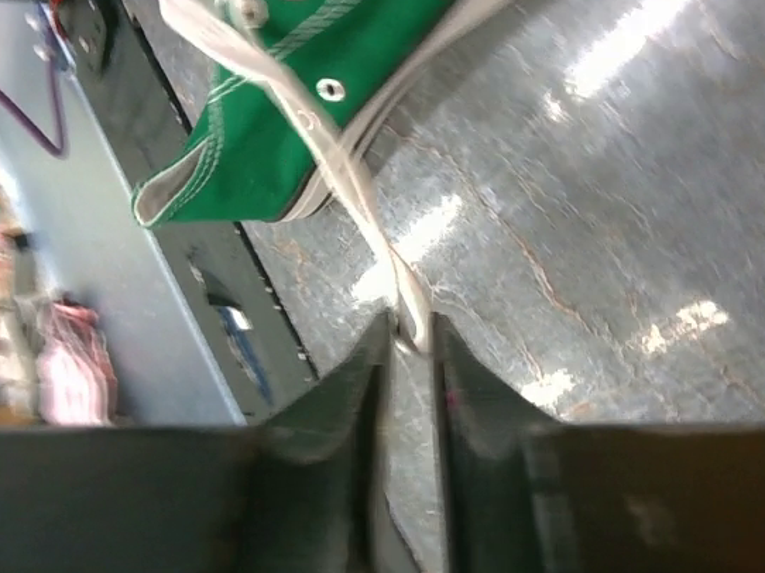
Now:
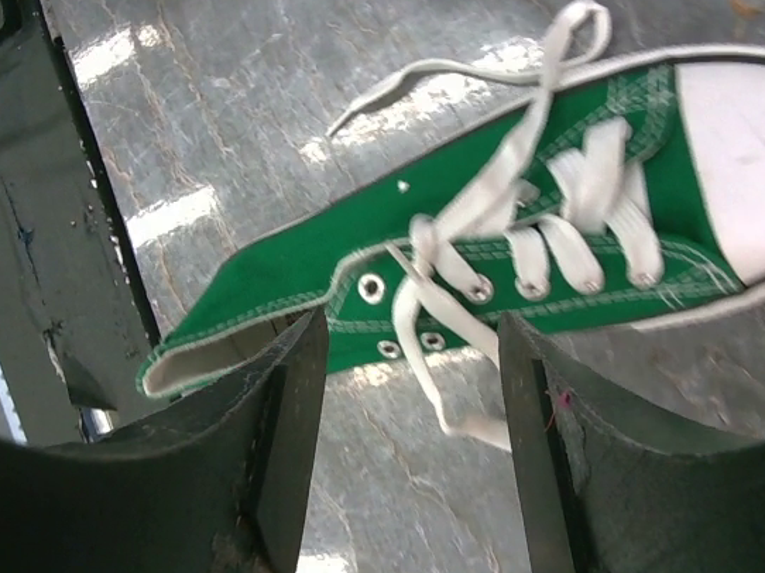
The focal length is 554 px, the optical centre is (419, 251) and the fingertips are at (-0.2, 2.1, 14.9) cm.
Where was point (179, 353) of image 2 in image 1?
[156, 184]
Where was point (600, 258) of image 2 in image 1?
out of view
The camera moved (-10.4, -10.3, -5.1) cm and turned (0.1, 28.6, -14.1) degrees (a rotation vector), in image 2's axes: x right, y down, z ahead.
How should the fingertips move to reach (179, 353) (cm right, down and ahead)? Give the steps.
Same point in image 1: (156, 184)
Lens distortion: small
Without the rotation = (156, 184) rotated by (-0.1, -28.6, 14.1) degrees = (-292, 11)
Parallax in x = -292 − 179 = -471 px
Pixels from centre = -292 − 419 = -711 px
Depth = (focal length × move right − pixels from centre × move ahead) / parallax = (554 × (-10.4) − (-711) × (-5.1)) / (-471) = (-5761.6 − 3626.1) / (-471) = -9387.7 / (-471) = 19.9 cm
Right of the camera = (x − centre x) × depth / focal length = (179 − 419) × 19.9 / 554 = -8.6 cm
Down from the camera = (y − centre y) × depth / focal length = (353 − 251) × 19.9 / 554 = 3.7 cm
Offset = (right, down, depth) − fingertips = (-8.6, 3.7, 19.9) − (-0.2, 2.1, 14.9) = (-8.4, 1.6, 5.0) cm
Would the fingertips close on that exact spot? no
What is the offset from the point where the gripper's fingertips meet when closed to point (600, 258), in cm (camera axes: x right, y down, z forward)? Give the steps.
Same point in image 1: out of view, so can't triangulate
Estimated depth ≈ 16.7 cm
Right of the camera = (x − centre x) × depth / focal length = (600 − 419) × 16.7 / 554 = 5.5 cm
Down from the camera = (y − centre y) × depth / focal length = (258 − 251) × 16.7 / 554 = 0.2 cm
Offset = (right, down, depth) − fingertips = (5.5, 0.2, 16.7) − (-0.2, 2.1, 14.9) = (5.7, -1.9, 1.8) cm
Would the fingertips close on that exact spot? no
